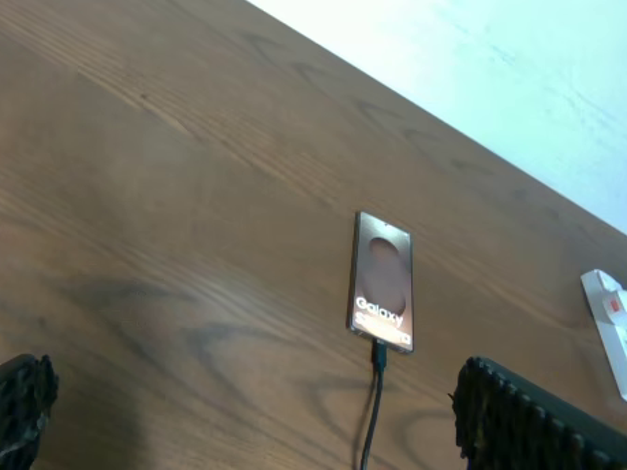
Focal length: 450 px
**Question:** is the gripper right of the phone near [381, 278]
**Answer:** No

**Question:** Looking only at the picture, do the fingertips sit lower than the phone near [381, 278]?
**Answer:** Yes

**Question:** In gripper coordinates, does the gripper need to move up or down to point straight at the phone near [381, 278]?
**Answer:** Down

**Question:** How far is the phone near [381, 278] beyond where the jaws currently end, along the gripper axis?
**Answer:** Approximately 35.0 cm

